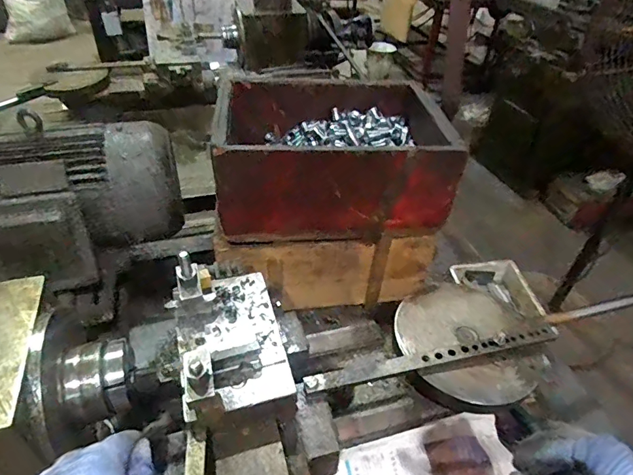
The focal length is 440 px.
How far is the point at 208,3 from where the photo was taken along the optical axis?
99.49 inches

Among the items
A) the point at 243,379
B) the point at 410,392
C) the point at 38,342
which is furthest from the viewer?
the point at 410,392

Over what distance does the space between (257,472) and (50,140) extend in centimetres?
53.8

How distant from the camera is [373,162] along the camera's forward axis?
1.918ft

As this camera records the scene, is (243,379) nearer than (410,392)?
Yes

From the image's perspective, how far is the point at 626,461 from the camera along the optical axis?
35.8 centimetres

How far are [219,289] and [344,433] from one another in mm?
228

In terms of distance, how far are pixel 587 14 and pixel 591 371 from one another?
5.287 ft

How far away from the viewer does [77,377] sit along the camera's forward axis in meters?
0.398

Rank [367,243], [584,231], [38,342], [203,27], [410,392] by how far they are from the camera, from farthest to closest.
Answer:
[203,27] → [584,231] → [367,243] → [410,392] → [38,342]

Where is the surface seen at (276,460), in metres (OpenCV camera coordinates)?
(-0.039, 0.221, 0.437)

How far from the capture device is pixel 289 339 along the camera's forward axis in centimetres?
57.0

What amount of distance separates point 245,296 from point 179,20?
2.533 metres

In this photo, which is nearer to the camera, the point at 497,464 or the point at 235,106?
the point at 497,464

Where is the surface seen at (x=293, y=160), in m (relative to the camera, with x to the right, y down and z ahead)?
(-0.030, -0.102, 0.584)

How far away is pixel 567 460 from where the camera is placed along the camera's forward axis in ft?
1.213

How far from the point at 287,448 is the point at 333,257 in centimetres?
31.6

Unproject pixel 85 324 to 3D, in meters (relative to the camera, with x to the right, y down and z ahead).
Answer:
(-0.343, 0.129, 0.654)

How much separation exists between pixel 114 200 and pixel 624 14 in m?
2.198

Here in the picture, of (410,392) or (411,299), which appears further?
(411,299)

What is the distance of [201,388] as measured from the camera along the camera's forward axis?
41.3cm

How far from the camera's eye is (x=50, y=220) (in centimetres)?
55.8

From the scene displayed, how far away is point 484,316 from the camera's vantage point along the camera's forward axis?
0.624m
